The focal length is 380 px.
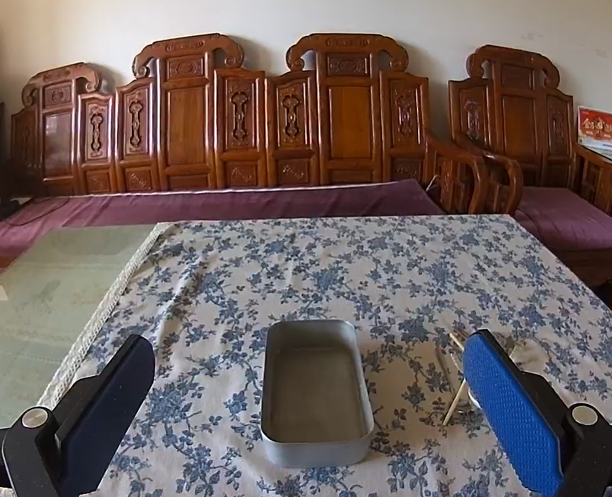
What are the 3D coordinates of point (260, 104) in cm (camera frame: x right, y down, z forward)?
(-19.6, -60.8, 153.0)

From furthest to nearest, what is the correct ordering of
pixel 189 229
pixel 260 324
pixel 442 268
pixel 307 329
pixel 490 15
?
pixel 490 15 > pixel 189 229 > pixel 442 268 > pixel 260 324 > pixel 307 329

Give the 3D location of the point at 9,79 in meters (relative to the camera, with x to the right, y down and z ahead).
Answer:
(-1.635, -0.901, 1.470)

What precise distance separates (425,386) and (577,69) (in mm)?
1913

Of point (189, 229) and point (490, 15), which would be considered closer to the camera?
point (189, 229)

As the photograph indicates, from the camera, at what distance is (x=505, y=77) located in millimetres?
1464

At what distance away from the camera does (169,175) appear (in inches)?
63.12

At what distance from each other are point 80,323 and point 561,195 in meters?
1.796

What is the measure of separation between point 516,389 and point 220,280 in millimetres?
694

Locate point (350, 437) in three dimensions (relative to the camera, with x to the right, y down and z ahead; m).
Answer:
(0.052, 0.228, 0.420)

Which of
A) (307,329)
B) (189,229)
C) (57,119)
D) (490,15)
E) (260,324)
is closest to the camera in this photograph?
(307,329)

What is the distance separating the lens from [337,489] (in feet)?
1.165

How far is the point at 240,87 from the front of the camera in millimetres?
1513

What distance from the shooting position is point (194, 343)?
1.883 feet

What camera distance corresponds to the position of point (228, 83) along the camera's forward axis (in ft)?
4.947

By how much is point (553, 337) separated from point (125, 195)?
1.650m

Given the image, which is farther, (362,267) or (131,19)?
(131,19)

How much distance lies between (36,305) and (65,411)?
0.756 metres

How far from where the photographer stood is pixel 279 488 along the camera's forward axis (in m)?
0.357

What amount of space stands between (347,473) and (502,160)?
1.078 meters

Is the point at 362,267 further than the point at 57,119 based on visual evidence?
No

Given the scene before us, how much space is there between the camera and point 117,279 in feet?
2.421

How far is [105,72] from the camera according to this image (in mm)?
1506
